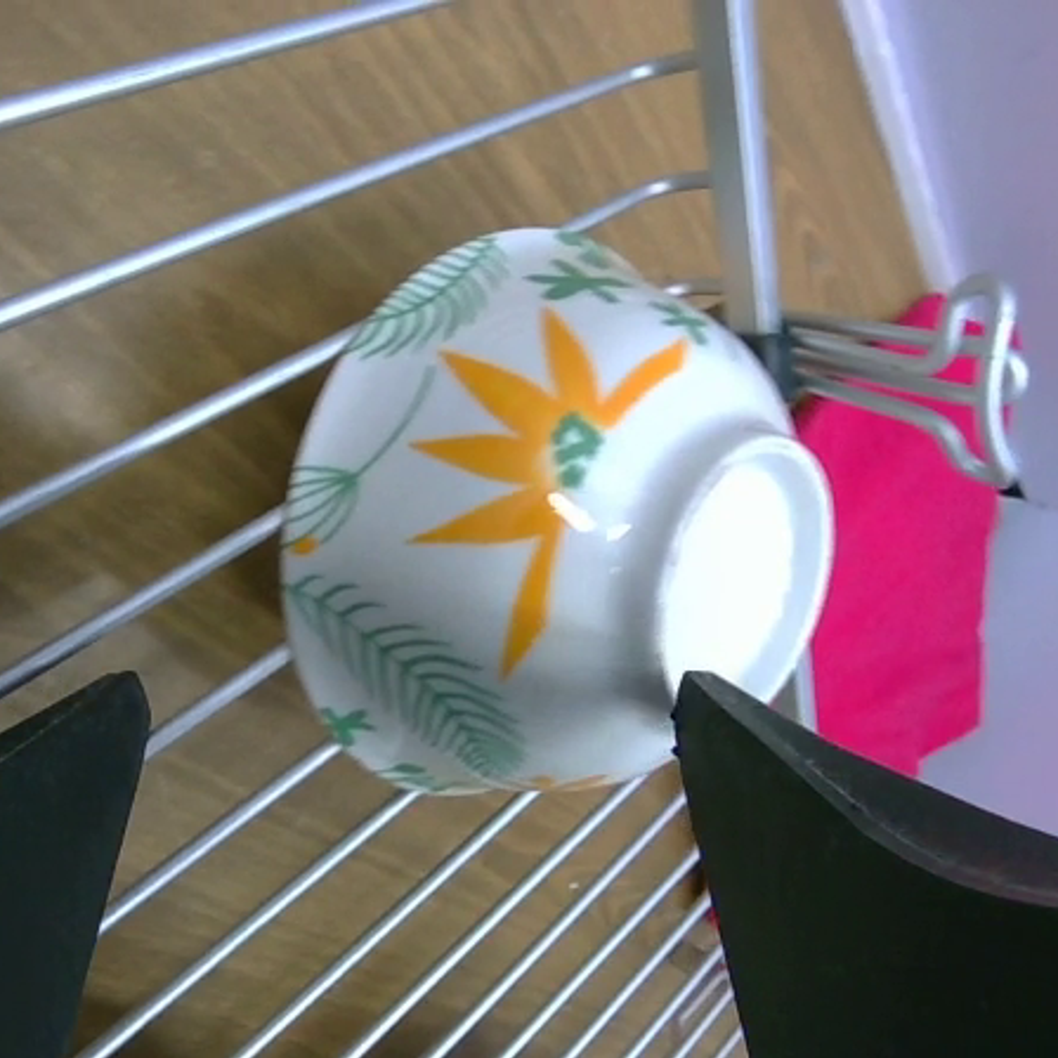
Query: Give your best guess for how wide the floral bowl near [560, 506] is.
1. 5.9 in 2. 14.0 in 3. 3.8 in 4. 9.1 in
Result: 3.
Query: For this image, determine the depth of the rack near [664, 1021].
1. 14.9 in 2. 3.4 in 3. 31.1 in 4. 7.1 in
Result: 1.
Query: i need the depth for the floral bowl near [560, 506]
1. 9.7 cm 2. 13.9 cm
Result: 2.
